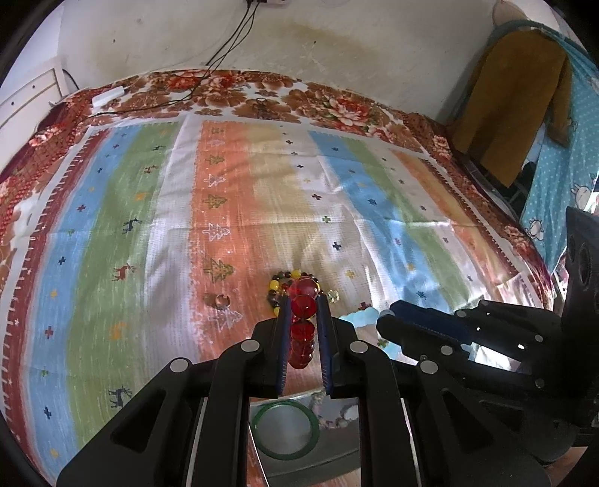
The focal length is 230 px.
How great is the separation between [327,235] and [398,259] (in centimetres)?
14.3

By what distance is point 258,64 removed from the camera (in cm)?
71.6

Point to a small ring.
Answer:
(219, 299)

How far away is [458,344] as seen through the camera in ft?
0.313

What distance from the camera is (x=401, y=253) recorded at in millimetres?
415

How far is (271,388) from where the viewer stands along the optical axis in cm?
6.5

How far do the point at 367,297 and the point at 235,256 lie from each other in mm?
202

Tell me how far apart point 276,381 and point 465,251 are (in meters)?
0.620

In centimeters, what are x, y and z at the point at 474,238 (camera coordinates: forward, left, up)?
(57.1, -53.2, 2.8)

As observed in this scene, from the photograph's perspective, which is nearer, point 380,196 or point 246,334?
point 246,334

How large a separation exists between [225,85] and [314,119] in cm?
37.3

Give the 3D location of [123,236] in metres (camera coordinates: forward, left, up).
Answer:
(0.268, 0.271, 0.016)

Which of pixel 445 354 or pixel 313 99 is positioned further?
pixel 313 99

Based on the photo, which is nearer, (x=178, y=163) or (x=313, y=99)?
(x=178, y=163)

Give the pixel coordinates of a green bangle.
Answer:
(286, 428)

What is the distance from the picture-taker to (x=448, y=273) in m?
0.424

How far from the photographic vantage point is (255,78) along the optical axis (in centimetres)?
72.2

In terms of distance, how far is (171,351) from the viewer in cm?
20.5

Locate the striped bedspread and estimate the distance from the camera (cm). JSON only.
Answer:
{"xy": [239, 209], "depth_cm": 37.3}

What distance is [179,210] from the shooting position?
0.334 meters
